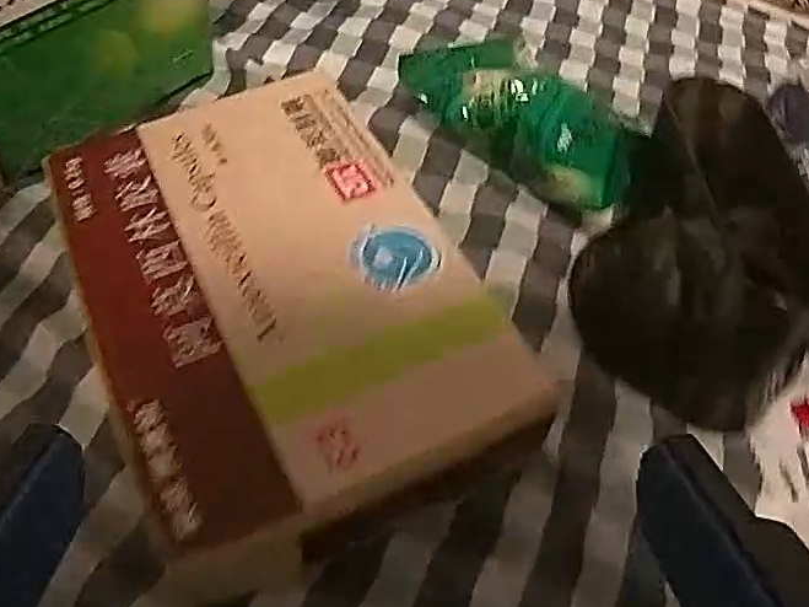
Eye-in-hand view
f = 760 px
- What does the green foil packet measure across (cm)? A rough figure will do.
- 3cm
- Do you think the black roll or the green foil packet is closer to the camera?
- the black roll
